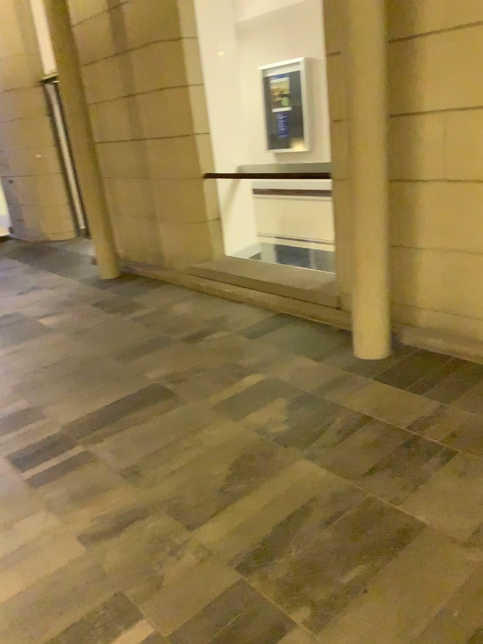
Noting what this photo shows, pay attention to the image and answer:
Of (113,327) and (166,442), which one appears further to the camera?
(113,327)

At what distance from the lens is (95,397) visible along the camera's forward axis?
3080 millimetres

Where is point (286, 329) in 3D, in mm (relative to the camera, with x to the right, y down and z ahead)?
(325, 102, 3754)

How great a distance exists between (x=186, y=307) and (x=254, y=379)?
1.54 m

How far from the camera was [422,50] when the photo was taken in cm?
293

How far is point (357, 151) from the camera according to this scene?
2.74 metres

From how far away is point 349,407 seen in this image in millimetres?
2666

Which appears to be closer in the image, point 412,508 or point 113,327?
point 412,508

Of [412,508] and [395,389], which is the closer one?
[412,508]

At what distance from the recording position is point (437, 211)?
315 centimetres

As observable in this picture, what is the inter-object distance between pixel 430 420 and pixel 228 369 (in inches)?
48.0

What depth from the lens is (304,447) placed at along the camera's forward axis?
2387mm

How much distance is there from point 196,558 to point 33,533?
684mm

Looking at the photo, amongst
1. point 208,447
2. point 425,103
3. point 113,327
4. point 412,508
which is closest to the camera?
point 412,508

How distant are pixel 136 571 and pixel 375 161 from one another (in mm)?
2179

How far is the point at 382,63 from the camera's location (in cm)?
280

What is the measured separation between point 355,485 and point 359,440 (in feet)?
1.04

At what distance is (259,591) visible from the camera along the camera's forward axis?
1.69 metres

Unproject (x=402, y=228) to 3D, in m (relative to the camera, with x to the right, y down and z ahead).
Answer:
(1.02, -0.54, 3.36)

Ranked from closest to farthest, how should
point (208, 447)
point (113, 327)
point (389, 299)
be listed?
point (208, 447) < point (389, 299) < point (113, 327)

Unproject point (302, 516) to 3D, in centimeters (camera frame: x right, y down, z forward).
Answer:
(23, 74, 198)

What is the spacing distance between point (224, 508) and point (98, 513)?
1.67ft

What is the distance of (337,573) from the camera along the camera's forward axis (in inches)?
67.3
